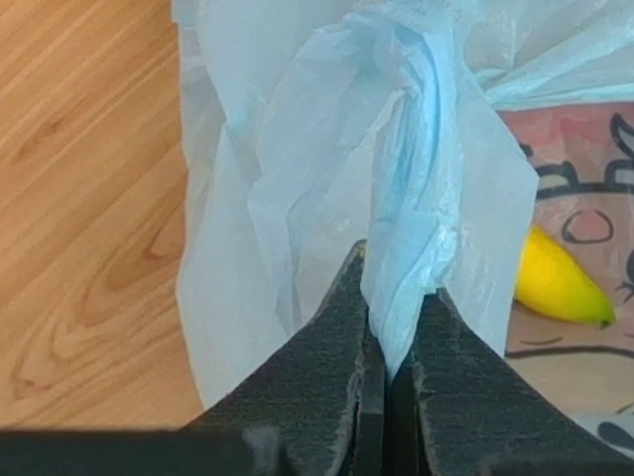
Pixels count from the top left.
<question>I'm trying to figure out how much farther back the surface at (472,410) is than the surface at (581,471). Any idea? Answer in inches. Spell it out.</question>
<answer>two inches</answer>
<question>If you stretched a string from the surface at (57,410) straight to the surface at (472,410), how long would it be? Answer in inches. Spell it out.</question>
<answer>thirteen inches</answer>
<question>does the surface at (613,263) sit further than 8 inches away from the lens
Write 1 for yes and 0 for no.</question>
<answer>1</answer>
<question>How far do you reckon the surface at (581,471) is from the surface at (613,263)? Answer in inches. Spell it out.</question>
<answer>fifteen inches</answer>
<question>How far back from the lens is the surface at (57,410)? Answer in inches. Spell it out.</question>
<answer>fifteen inches</answer>
